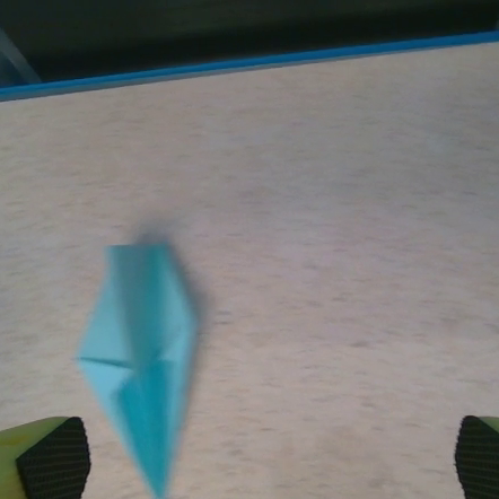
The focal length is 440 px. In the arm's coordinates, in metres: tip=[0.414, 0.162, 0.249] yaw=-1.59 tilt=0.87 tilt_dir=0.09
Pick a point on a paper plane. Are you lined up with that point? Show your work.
Paper plane: at (137, 349)
Where the gripper would land if lowered straight down: (317, 455)
Error right in the image ≈ -0.131 m
Error up in the image ≈ 0.076 m
Image right, in the arm's axes = (cos(yaw), sin(yaw)) = (cos(-1.59), sin(-1.59)) = (-0.019, -1.000)
Image up, in the arm's axes = (-sin(yaw), cos(yaw)) = (1.000, -0.019)
Move = error right × image right + error up × image up = -0.131 × (-0.019, -1.000) + 0.076 × (1.000, -0.019) = (0.078, 0.130) m
Goal = tip + move = (0.414, 0.162) + (0.078, 0.130) = (0.492, 0.292) m
Distance to move = √(0.078² + 0.130²) = 0.152 m
Lined up (within 0.02 m)? 0.152 ≥ 0.02, so no
